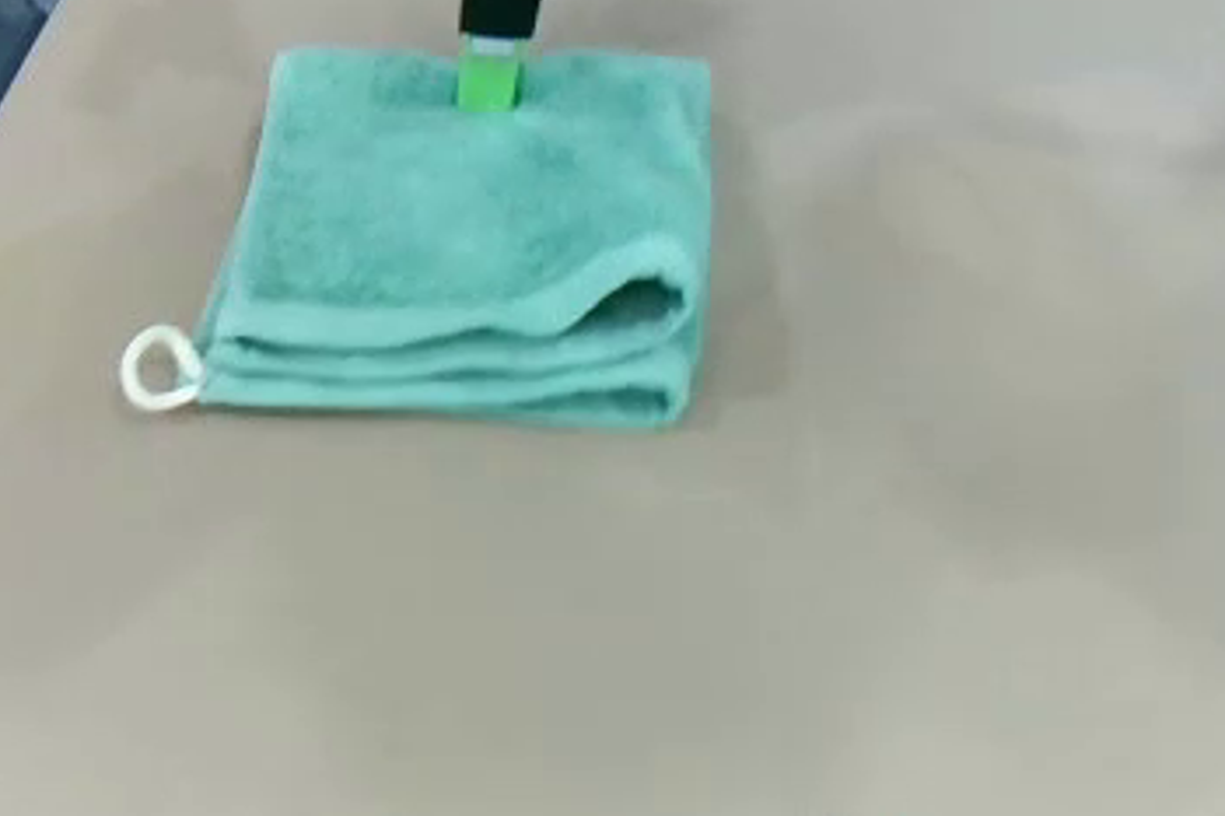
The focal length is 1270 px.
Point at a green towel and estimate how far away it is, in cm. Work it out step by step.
Pixel: (446, 260)
Edges: (242, 220), (707, 245)
Size in the image = √((707 − 242)² + (245 − 220)²) = 466 px
True size ≈ 16.9 cm
Depth = focal length × true size / size in the image = 1270 × 16.9 / 466 = 46.1 cm
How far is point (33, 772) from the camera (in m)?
0.356
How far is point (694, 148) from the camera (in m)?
0.461
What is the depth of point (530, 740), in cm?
36.0
